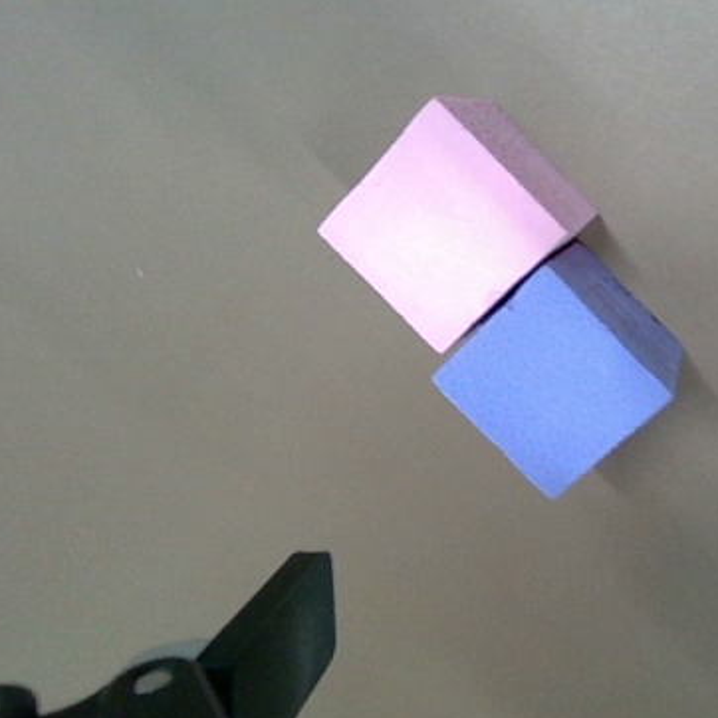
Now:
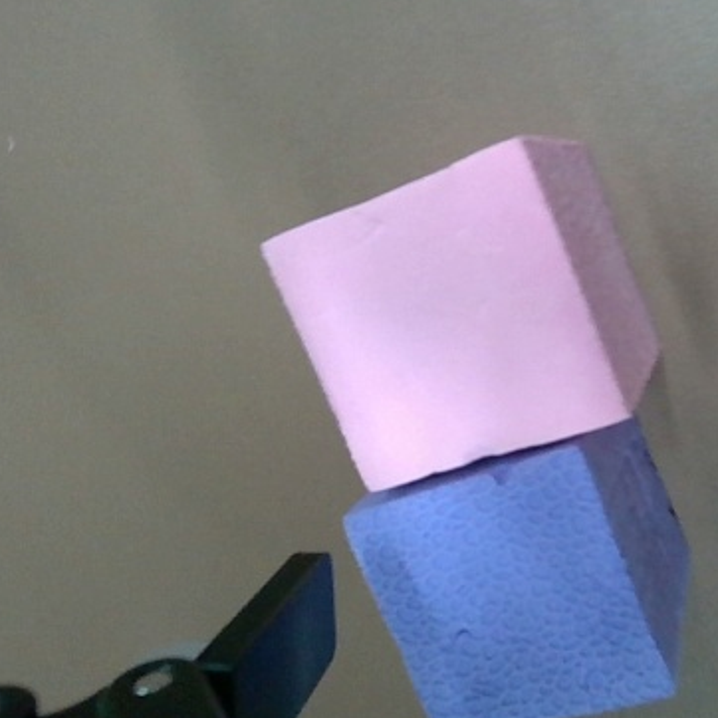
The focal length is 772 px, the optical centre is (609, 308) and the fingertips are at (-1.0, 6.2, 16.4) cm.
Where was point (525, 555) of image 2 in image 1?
[544, 347]
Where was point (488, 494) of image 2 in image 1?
[508, 320]
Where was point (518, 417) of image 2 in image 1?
[505, 264]
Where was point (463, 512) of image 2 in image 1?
[498, 338]
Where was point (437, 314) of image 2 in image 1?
[433, 223]
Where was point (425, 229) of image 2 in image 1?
[405, 175]
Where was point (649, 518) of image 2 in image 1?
[629, 315]
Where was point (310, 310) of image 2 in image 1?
[359, 256]
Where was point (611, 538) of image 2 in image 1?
[592, 315]
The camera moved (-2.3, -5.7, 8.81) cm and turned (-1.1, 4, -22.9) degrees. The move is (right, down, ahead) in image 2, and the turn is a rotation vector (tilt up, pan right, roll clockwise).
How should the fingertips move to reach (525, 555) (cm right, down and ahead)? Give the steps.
Match in image 1: (544, 347)
Lens distortion: small
Corrected for the turn = (544, 347) rotated by (1.1, -4, 22.9) degrees = (484, 294)
Disparity in y = 294 − 555 = -261 px
Pixels from centre = 294 − 308 = -14 px
Depth = (focal length × move down − pixels from centre × move ahead) / disparity = (772 × (-5.7) − (-14) × 8.81) / (-261) = (-4400.4 − (-123.34)) / (-261) = -4277.06 / (-261) = 16.4 cm
Right of the camera = (x − centre x) × depth / focal length = (525 − 609) × 16.4 / 772 = -1.8 cm
Down from the camera = (y − centre y) × depth / focal length = (555 − 308) × 16.4 / 772 = 5.2 cm
From the fingertips = (right, down, depth) − fingertips = (-1.8, 5.2, 16.4) − (-1.0, 6.2, 16.4) = (-0.8, -1.0, 0.0) cm
Between the fingers? yes
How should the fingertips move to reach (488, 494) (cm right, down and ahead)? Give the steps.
Match in image 1: (508, 320)
Lens distortion: small
Corrected for the turn = (508, 320) rotated by (1.1, -4, 22.9) degrees = (460, 254)
Disparity in y = 254 − 494 = -240 px
Pixels from centre = 254 − 308 = -54 px
Depth = (focal length × move down − pixels from centre × move ahead) / disparity = (772 × (-5.7) − (-54) × 8.81) / (-240) = (-4400.4 − (-475.74)) / (-240) = -3924.66 / (-240) = 16.4 cm
Right of the camera = (x − centre x) × depth / focal length = (488 − 609) × 16.4 / 772 = -2.6 cm
Down from the camera = (y − centre y) × depth / focal length = (494 − 308) × 16.4 / 772 = 4.0 cm
From the fingertips = (right, down, depth) − fingertips = (-2.6, 4.0, 16.4) − (-1.0, 6.2, 16.4) = (-1.6, -2.2, 0.0) cm
Between the fingers? no
